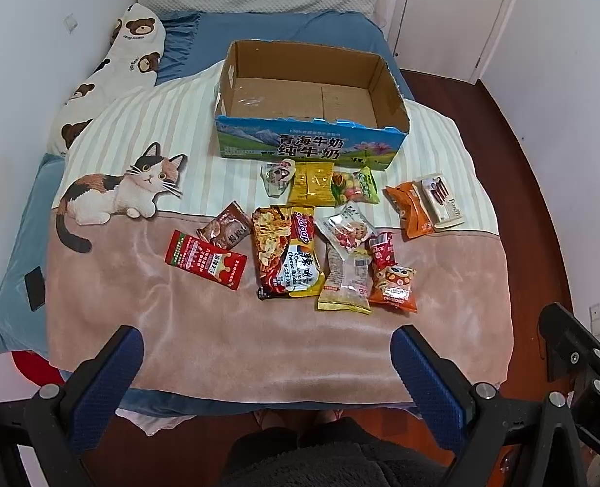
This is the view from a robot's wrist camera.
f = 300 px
camera-to-pixel 165,157 distance: 22 in
line length pixel 165,73 to pixel 165,157: 39 in
depth reading for pixel 289,360: 18 in
pixel 170,413 camera depth: 18 in
